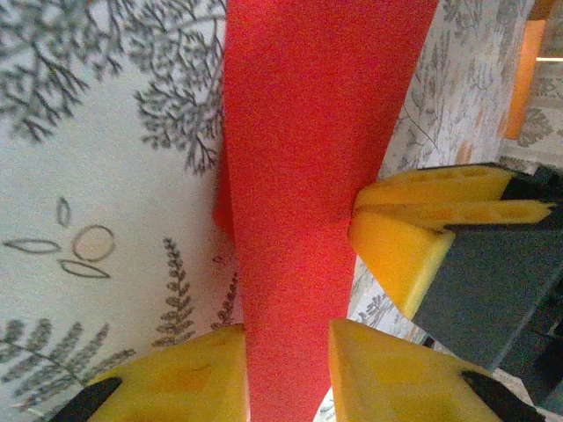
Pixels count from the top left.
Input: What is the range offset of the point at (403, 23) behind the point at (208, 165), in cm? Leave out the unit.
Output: 5
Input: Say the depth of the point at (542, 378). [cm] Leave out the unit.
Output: 12
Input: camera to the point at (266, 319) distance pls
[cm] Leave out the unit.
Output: 11
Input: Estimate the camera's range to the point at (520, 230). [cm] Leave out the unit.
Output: 10
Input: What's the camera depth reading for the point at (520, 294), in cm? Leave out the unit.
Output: 10
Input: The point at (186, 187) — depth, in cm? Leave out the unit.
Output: 8
